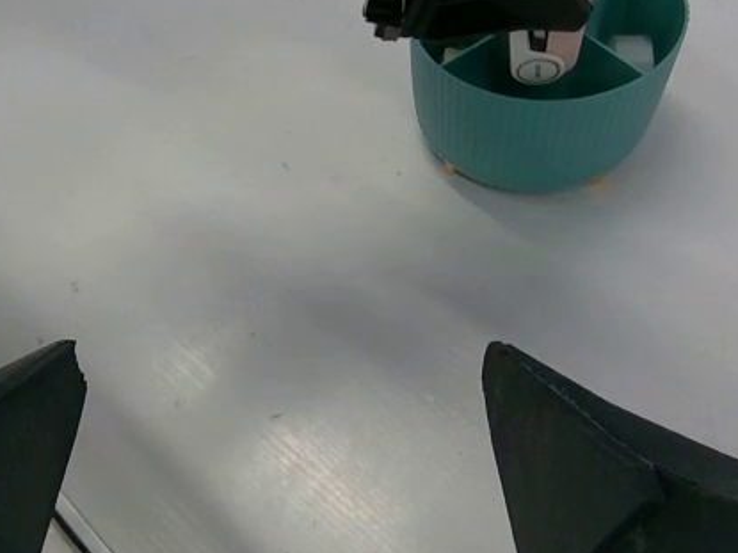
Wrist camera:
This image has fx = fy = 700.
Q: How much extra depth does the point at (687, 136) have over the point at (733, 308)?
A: 64 millimeters
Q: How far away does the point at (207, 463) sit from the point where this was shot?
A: 370 millimeters
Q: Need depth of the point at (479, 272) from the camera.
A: 418 millimeters
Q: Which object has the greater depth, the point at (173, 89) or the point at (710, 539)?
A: the point at (173, 89)
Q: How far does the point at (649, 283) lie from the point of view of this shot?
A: 406 millimeters
